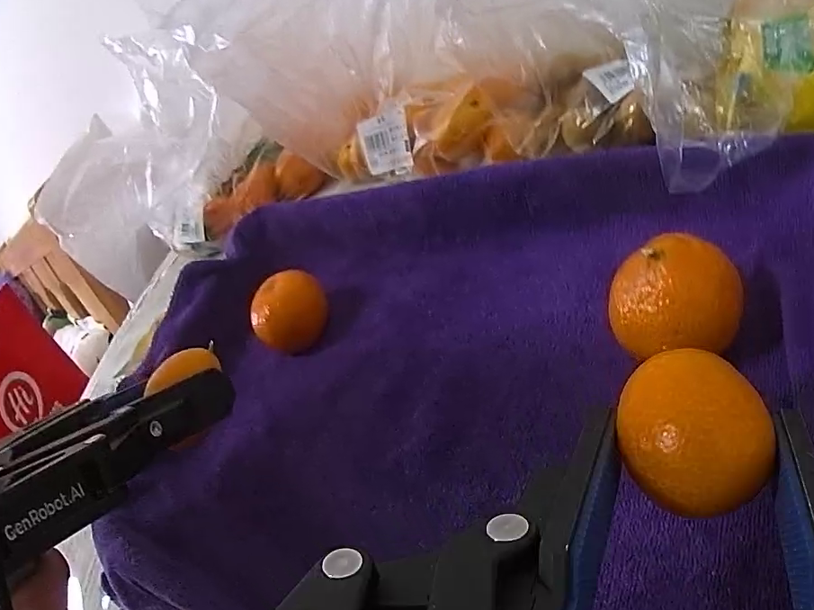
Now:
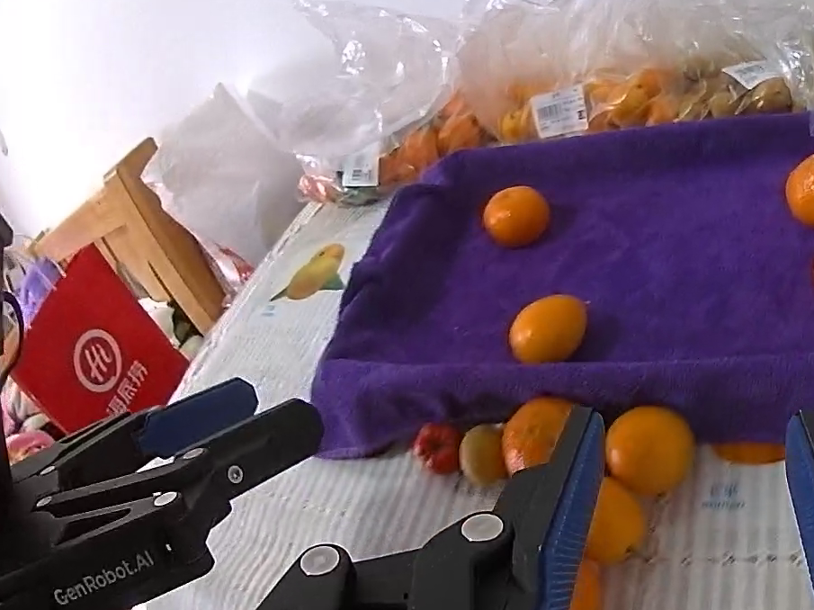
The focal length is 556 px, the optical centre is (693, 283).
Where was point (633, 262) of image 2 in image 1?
[399, 401]
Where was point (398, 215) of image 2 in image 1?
[181, 302]
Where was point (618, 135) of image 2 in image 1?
[419, 187]
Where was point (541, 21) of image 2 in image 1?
[334, 26]
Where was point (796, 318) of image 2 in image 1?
hidden
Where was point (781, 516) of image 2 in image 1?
out of view
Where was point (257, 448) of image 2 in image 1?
on the gripper
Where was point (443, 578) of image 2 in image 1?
on the gripper
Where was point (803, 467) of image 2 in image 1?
on the gripper
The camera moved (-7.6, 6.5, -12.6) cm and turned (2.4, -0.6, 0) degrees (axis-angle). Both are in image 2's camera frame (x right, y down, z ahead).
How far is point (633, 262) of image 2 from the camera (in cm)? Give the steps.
Match in image 1: (399, 401)
Lens distortion: too large to triangulate
Estimated depth ~ 31.3 cm
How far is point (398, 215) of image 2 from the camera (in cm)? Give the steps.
Match in image 1: (181, 302)
Lens distortion: too large to triangulate
Estimated depth ~ 33.2 cm
